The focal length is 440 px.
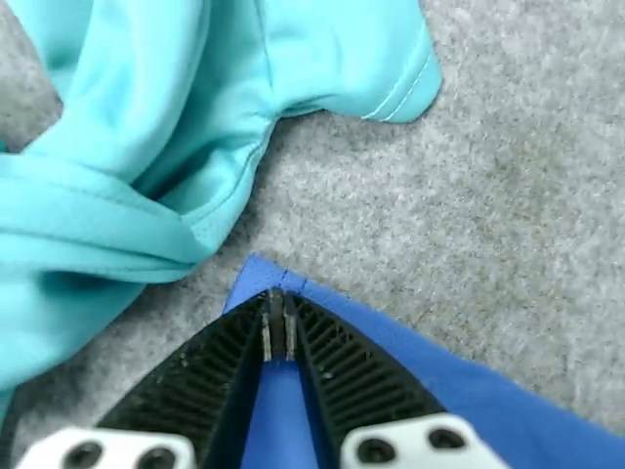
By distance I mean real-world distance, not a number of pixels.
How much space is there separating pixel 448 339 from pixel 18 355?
0.116 m

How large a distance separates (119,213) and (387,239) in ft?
0.264

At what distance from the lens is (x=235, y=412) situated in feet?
0.302

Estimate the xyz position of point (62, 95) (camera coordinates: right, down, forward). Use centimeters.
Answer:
(-6.7, -3.7, 12.4)

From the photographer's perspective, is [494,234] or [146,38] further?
[494,234]

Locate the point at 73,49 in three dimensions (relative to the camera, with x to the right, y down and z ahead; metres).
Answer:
(-0.062, -0.049, 0.122)

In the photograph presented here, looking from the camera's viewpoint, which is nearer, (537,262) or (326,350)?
(326,350)

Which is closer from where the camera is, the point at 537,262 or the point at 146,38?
the point at 146,38

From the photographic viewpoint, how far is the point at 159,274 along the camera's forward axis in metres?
0.098

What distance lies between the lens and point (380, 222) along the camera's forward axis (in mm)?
137

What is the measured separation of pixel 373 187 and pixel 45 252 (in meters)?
0.090

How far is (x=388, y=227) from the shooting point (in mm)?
137

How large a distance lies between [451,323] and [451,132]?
0.197 ft

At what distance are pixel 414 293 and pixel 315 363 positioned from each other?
5.4cm

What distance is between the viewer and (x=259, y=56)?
11.6 centimetres

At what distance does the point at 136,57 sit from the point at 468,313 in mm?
118

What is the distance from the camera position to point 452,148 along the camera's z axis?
0.458 feet

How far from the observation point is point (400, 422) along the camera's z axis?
7.7 centimetres

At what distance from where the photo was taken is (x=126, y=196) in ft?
0.288

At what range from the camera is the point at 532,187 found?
0.144m

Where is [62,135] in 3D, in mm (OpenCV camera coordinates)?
(-47, -18, 87)
